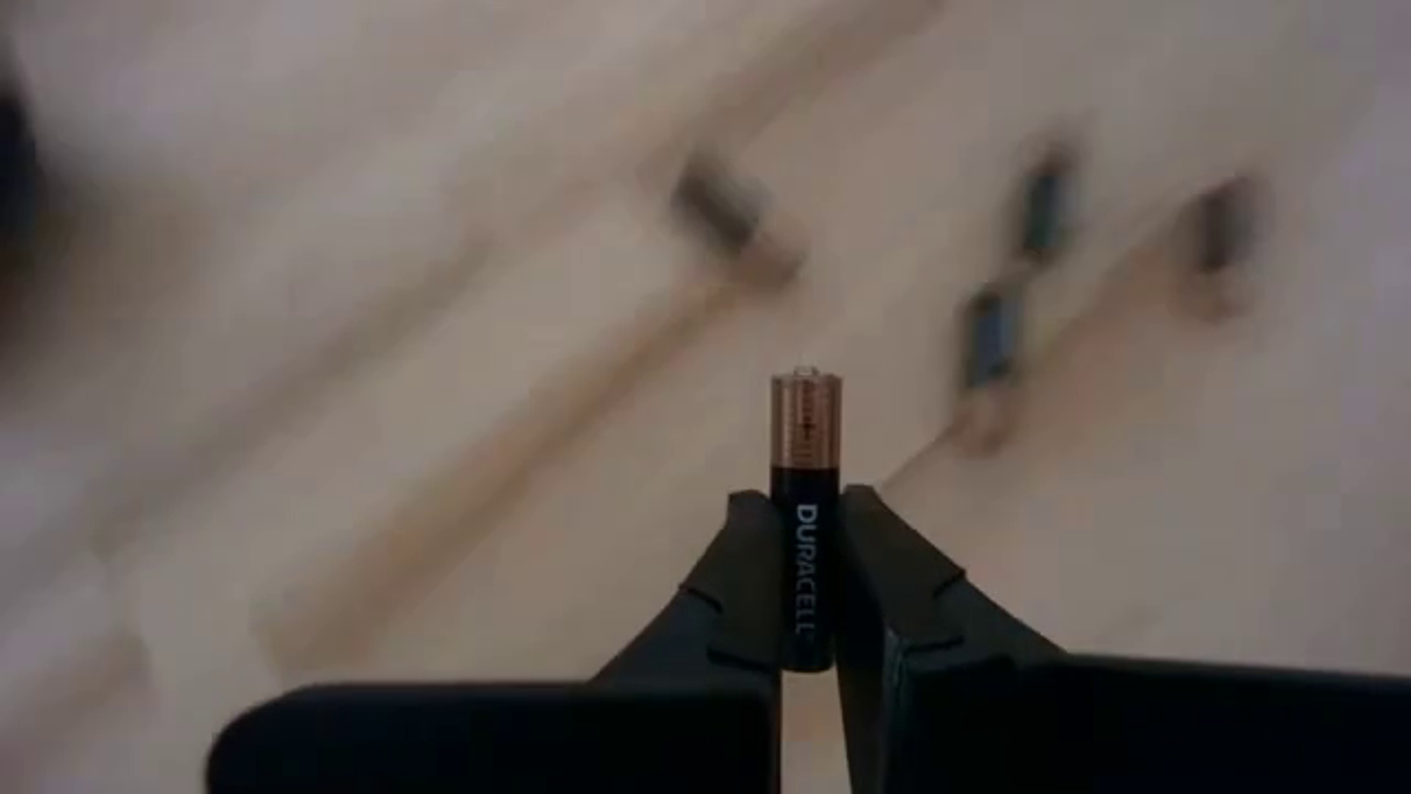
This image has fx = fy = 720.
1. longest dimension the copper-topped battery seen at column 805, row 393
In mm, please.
14 millimetres.
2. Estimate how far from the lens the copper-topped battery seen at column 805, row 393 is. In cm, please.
9.9 centimetres.
